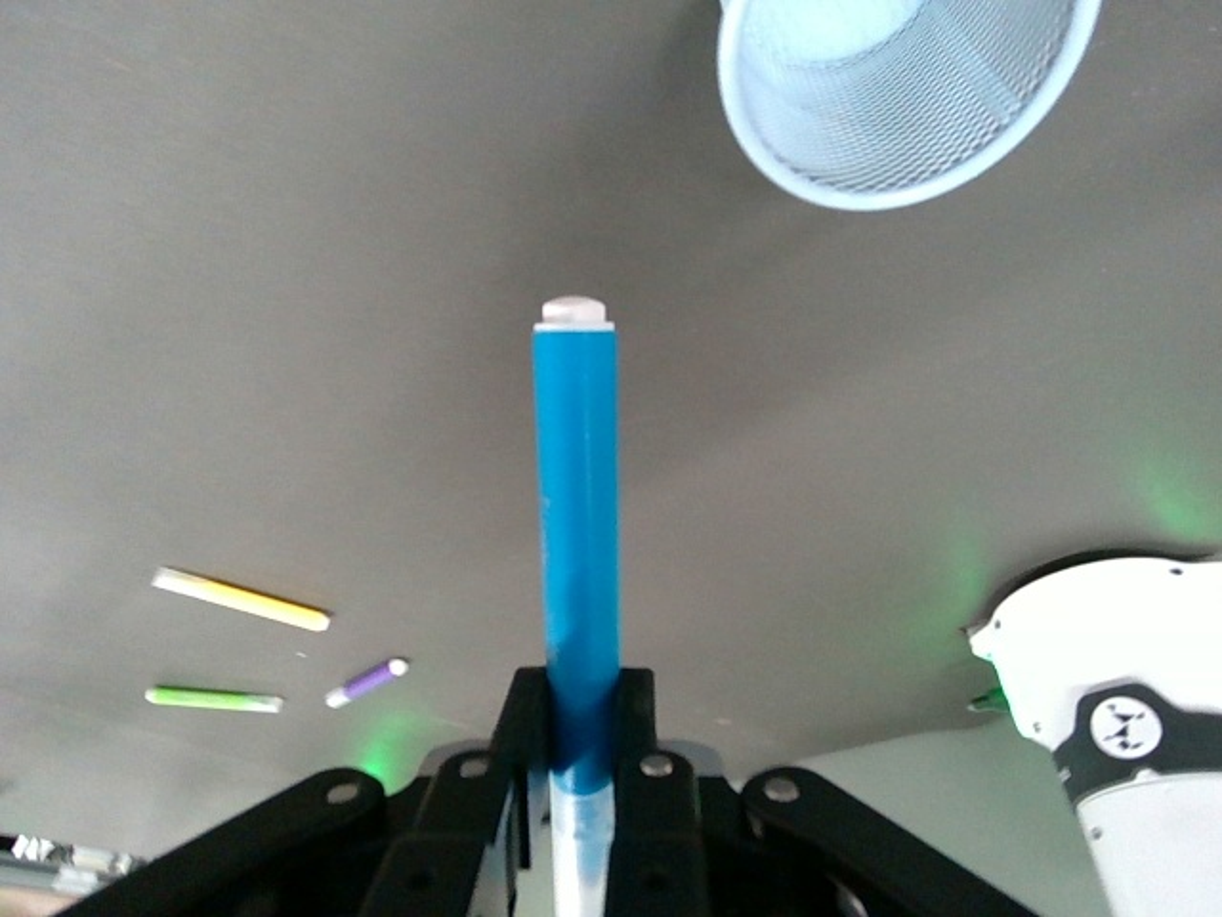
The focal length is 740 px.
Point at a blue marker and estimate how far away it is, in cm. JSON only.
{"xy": [575, 335], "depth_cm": 12.6}
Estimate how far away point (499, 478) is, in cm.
47.5
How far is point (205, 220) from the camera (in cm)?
33.4
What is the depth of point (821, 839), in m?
0.10
